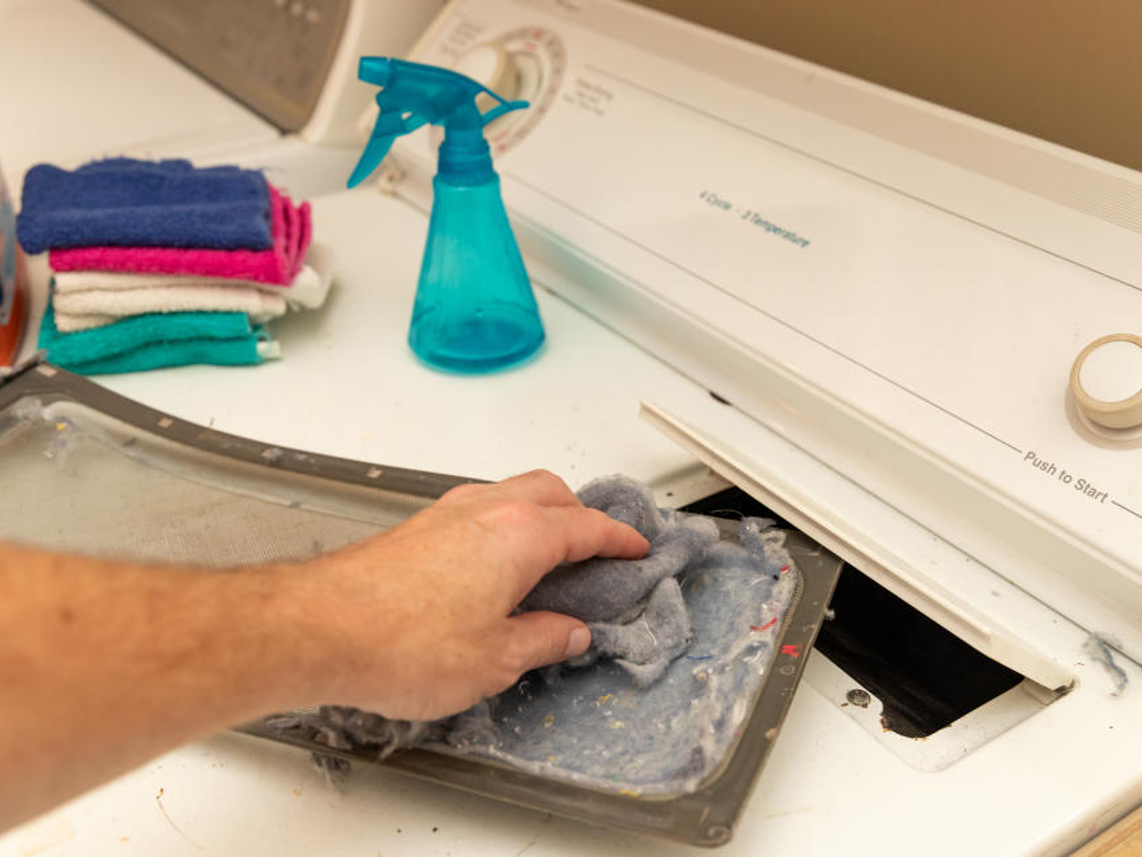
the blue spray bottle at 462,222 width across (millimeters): 90
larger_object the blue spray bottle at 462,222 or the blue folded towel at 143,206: blue spray bottle
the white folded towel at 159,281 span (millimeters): 163
